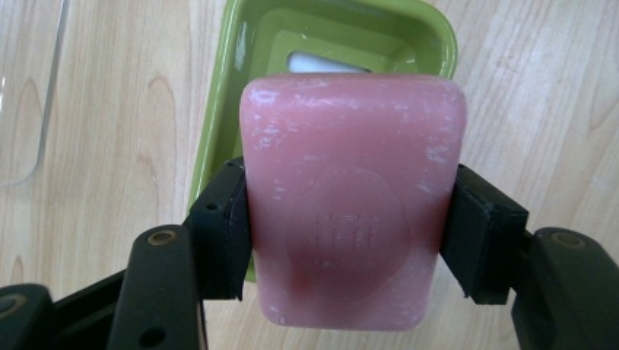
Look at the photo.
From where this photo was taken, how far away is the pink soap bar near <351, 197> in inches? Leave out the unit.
3.0
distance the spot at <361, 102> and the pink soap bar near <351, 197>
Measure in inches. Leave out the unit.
0.9
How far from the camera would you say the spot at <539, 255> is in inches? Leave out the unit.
2.5
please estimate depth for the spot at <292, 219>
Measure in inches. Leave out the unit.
3.1
